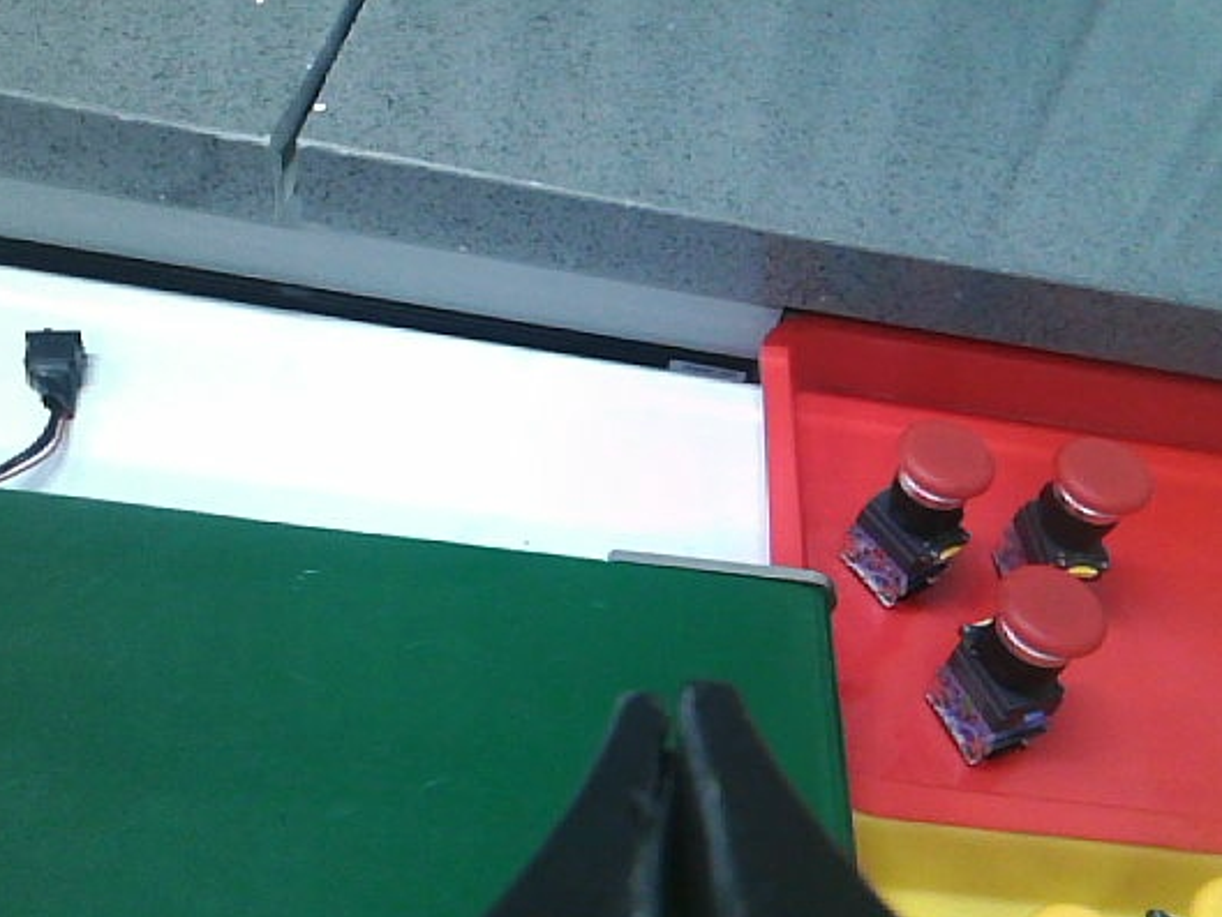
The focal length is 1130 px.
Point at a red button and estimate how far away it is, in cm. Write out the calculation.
Pixel: (945, 458)
Opposite edges: (901, 448), (991, 477)
Apparent size = sqrt((991 - 901)^2 + (477 - 448)^2) = 95 px
Real size ≈ 3.5 cm
Distance from the camera = focal length * real size / apparent size = 1130 * 3.5 / 95 = 41.6 cm
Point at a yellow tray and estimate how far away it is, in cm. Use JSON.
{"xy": [962, 885], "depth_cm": 39.1}
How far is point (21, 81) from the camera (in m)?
0.450
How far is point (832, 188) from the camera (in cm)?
51.0
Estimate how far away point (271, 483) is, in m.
0.458
